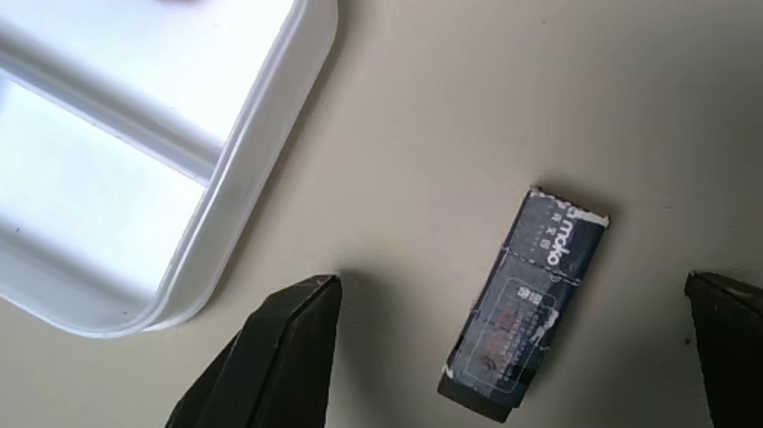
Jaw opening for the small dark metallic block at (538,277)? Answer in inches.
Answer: 0.6 in
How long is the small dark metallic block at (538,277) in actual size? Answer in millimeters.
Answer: 43 mm
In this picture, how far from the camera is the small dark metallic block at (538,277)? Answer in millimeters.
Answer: 110 mm
